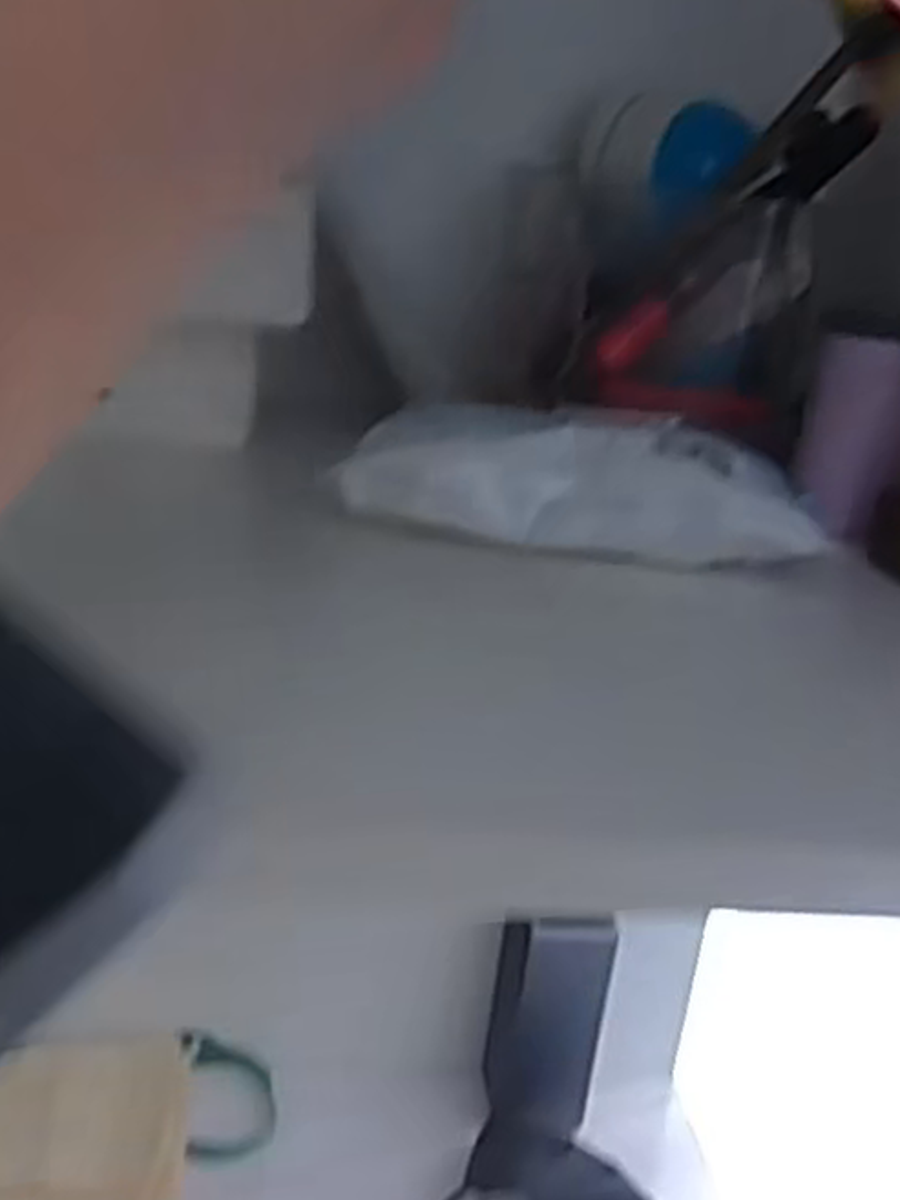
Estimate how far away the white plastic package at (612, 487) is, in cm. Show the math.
Opposite edges: (333, 478), (825, 534)
True size ≈ 15.3 cm
Apparent size = √((825 - 333)² + (534 - 478)²) = 495 px
Focal length ≈ 1320 px
Distance from the camera = focal length × true size / apparent size = 1320 × 15.3 / 495 = 40.8 cm
